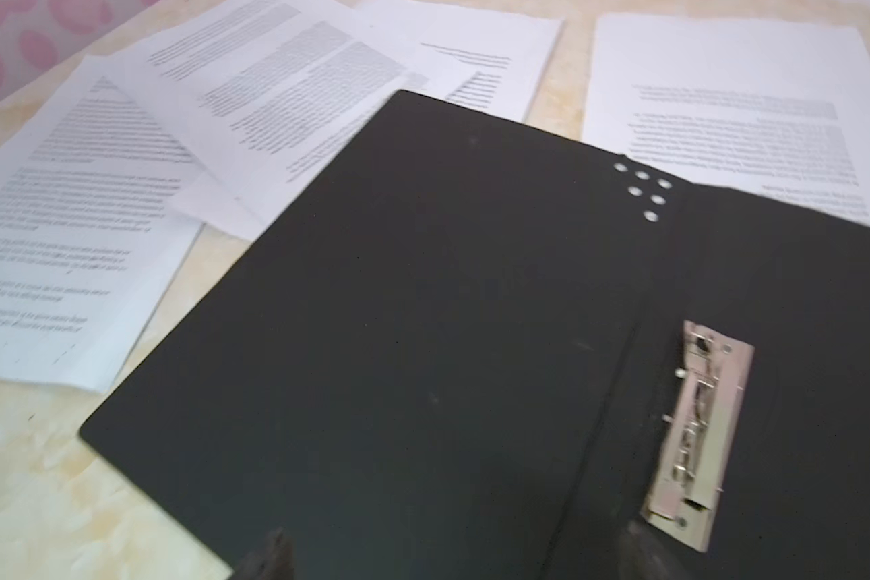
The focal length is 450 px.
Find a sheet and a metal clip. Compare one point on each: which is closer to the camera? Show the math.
Sheet: at (749, 104), depth: about 33.3 cm
Metal clip: at (681, 504), depth: about 19.6 cm
Comparison: 19.6 < 33.3
Answer: metal clip
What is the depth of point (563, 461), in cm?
21.0
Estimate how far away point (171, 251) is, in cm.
29.7
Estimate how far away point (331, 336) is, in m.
0.25
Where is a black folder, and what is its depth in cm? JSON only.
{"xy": [412, 391], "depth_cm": 23.3}
